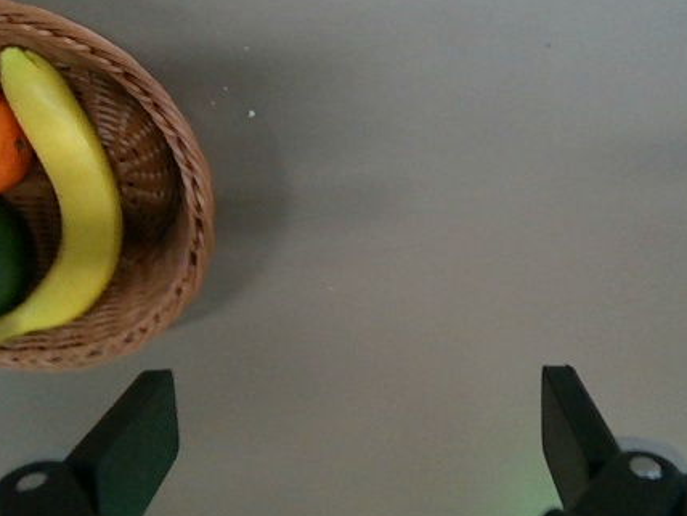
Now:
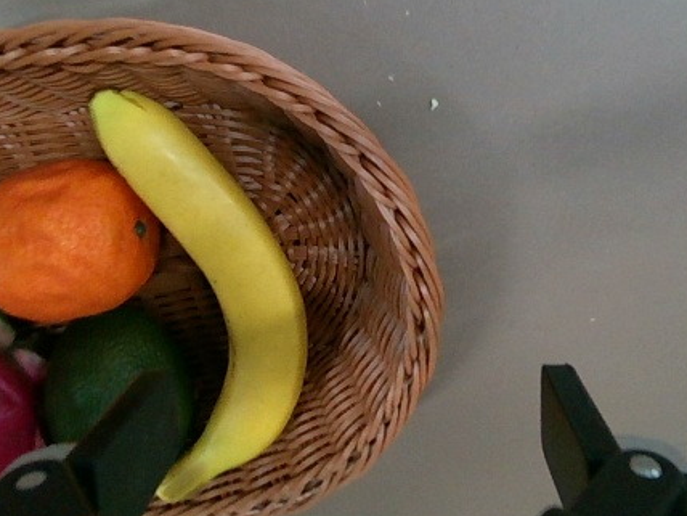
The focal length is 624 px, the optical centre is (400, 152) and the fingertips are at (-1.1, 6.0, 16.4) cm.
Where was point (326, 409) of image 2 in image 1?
[122, 304]
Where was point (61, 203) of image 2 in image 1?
out of view
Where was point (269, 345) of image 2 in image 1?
[88, 249]
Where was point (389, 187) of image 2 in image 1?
[192, 163]
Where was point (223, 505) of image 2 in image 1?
[27, 354]
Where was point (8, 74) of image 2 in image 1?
out of view
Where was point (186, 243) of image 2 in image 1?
[46, 165]
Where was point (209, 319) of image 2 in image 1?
[52, 223]
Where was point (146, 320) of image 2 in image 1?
[4, 212]
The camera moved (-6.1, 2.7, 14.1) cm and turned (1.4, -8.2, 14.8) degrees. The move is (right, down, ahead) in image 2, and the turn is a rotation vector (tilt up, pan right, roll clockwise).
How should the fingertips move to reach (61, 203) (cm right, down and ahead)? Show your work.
Same point in image 1: out of view, so can't triangulate
Depth by eye ≈ 25.8 cm
Right of the camera ≈ -14.2 cm
Down from the camera ≈ 2.1 cm
From the fingertips = (right, down, depth) − fingertips = (-14.2, 2.1, 25.8) − (-1.1, 6.0, 16.4) = (-13.1, -3.9, 9.4) cm
Between the fingers? no
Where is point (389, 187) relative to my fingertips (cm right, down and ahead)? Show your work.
Same point in image 1: (192, 163)
Lens distortion: small
Corrected for the turn = (192, 163) rotated by (-1.4, 8.2, -14.8) degrees = (297, 217)
Disparity in x = 297 − 389 = -92 px
Pixels from centre = 297 − 400 = -103 px
Depth = (focal length × move right − pixels from centre × move ahead) ÷ disparity = (624 × (-6.1) − (-103) × 14.1) ÷ (-92) = (-3806.4 − (-1452.3)) ÷ (-92) = -2354.1 ÷ (-92) = 25.6 cm
Right of the camera = (x − centre x) × depth ÷ focal length = (389 − 400) × 25.6 ÷ 624 = -0.5 cm
Down from the camera = (y − centre y) × depth ÷ focal length = (187 − 152) × 25.6 ÷ 624 = 1.4 cm
From the fingertips = (right, down, depth) − fingertips = (-0.5, 1.4, 25.6) − (-1.1, 6.0, 16.4) = (0.6, -4.6, 9.2) cm
Between the fingers? no
